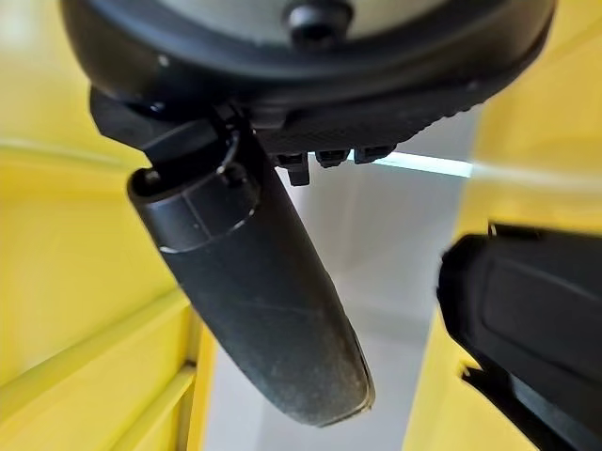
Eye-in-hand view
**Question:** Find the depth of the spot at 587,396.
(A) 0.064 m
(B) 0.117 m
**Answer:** (B) 0.117 m

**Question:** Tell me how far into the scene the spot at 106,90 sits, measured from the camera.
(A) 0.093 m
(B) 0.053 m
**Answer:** (B) 0.053 m

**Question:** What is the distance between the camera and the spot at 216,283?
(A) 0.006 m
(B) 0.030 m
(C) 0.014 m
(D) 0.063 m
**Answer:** (D) 0.063 m

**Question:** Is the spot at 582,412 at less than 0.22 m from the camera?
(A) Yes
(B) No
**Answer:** (A) Yes

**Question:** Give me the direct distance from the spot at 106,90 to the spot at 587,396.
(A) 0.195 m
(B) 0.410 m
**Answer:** (A) 0.195 m

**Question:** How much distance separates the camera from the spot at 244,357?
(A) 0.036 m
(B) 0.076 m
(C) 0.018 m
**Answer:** (B) 0.076 m

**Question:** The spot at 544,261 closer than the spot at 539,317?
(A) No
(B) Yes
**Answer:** (A) No

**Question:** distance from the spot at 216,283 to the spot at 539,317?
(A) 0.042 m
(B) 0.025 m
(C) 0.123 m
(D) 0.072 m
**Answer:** (C) 0.123 m

